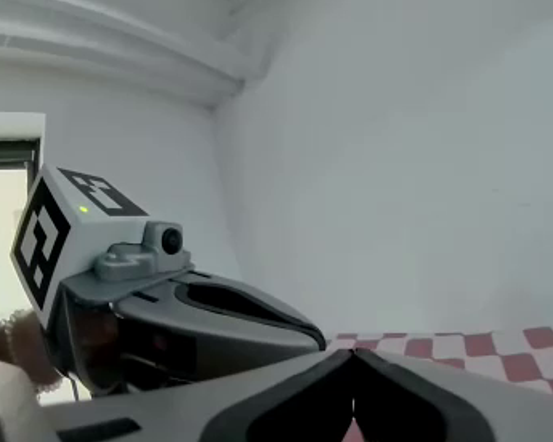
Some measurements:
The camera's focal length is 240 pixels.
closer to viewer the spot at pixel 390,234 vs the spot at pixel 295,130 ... The spot at pixel 390,234.
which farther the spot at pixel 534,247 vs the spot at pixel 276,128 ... The spot at pixel 276,128.
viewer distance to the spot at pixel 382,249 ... 106.5cm.
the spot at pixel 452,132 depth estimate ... 79.9cm.
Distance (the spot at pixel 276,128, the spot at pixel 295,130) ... 14.1cm.
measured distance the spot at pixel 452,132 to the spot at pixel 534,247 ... 61.2cm.
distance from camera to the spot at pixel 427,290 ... 93.9cm.
